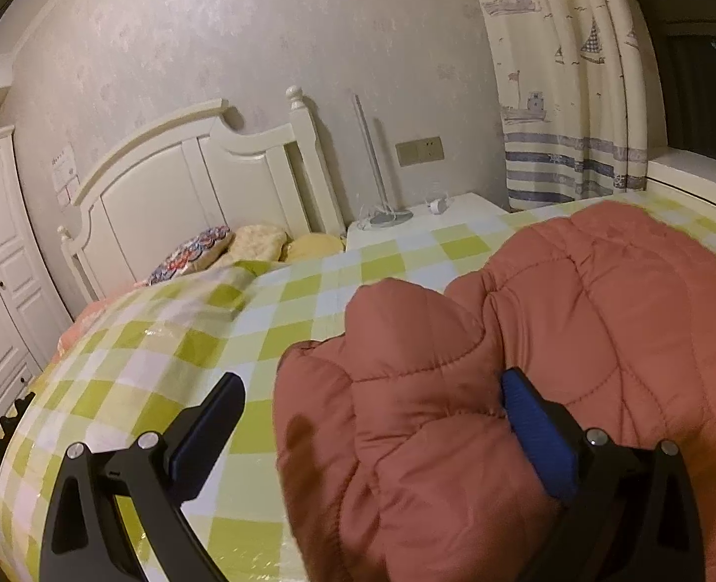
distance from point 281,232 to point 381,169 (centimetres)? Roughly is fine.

45

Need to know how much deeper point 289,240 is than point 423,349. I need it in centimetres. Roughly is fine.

106

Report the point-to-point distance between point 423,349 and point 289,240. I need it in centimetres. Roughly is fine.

112

